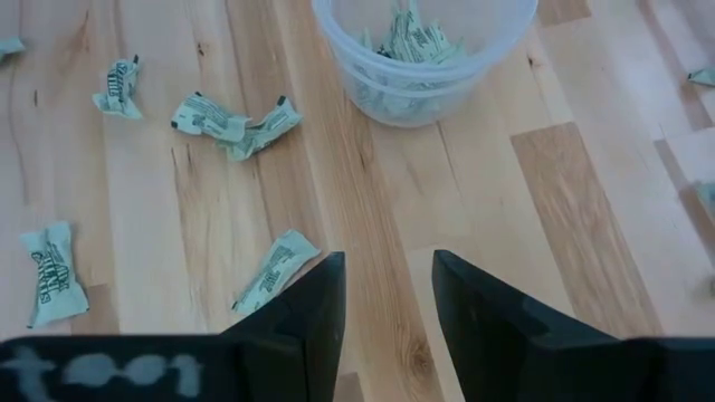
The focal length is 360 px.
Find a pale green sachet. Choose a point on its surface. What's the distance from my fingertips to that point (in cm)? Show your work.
Where the fingertips would meet: pixel (393, 267), depth: about 11.0 cm
Pale green sachet: pixel (60, 299), depth: about 20.9 cm
Ahead = object depth - fingertip depth = 20.9 - 11.0 = 9.9 cm
Right of the fingertips: about -18.5 cm
Down from the fingertips: about 3.7 cm
Straight-line distance = sqrt(ahead^2 + right^2 + down^2) = sqrt(9.9^2 + (-18.5)^2 + 3.7^2) = 21.3 cm
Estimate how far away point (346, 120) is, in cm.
24.2
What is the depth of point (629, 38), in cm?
25.3
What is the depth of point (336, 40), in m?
0.159
